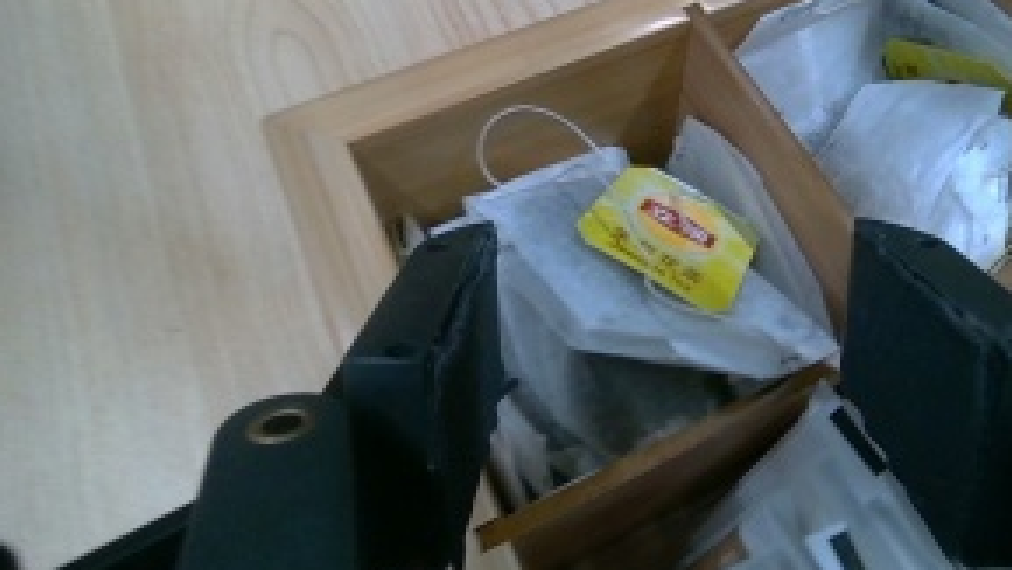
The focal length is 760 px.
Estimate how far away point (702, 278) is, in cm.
12.4
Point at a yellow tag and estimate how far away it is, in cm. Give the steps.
Position in the image: (667, 236)
Opposite edges: (599, 192), (743, 279)
Size in pixels = sqrt((743 - 599)**2 + (279 - 192)**2) = 168 px
True size ~ 2.9 cm
Depth = focal length * true size / size in pixels = 760 * 2.9 / 168 = 13.1 cm
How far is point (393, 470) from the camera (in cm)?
7.0
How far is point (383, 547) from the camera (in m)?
0.07
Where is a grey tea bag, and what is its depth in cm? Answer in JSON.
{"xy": [604, 312], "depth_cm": 11.5}
